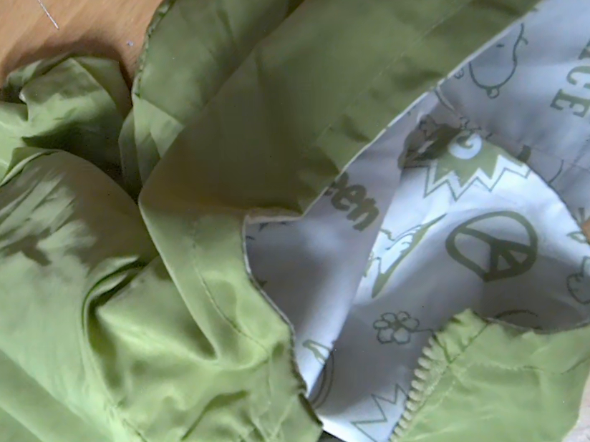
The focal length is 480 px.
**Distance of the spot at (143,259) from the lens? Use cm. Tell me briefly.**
The camera depth at the spot at (143,259) is 17.4cm.

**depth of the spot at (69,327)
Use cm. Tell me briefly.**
Measured from the camera, the spot at (69,327) is 16.6cm away.

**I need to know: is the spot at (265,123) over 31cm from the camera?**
No.

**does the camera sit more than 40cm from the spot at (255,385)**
No.

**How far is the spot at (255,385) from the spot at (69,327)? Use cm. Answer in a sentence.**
In the real scene, the spot at (255,385) and the spot at (69,327) are separated by 7.3cm, point to point.

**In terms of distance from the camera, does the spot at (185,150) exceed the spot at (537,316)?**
No.

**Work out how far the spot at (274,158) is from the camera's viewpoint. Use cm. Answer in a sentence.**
The distance between the lens and the spot at (274,158) is 16.3cm.

